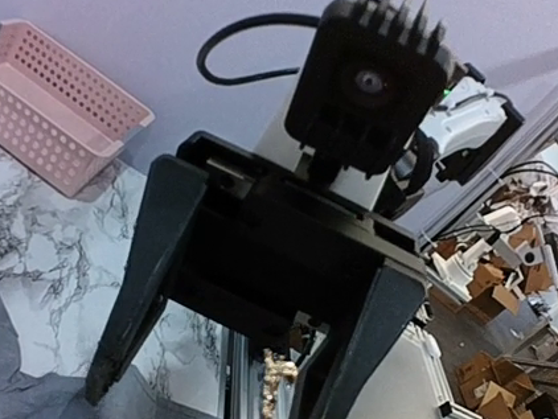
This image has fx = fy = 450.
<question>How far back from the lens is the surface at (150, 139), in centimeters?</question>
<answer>Estimated at 73.1 cm.</answer>
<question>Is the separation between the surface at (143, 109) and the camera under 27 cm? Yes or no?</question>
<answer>no</answer>
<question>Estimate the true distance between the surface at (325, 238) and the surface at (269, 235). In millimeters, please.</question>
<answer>Estimated: 21 mm.</answer>
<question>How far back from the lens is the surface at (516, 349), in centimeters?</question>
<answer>Roughly 361.0 cm from the viewpoint.</answer>
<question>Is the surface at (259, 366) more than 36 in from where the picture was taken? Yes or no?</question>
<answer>no</answer>
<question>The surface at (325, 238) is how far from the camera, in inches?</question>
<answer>I'd estimate 6.2 in.</answer>
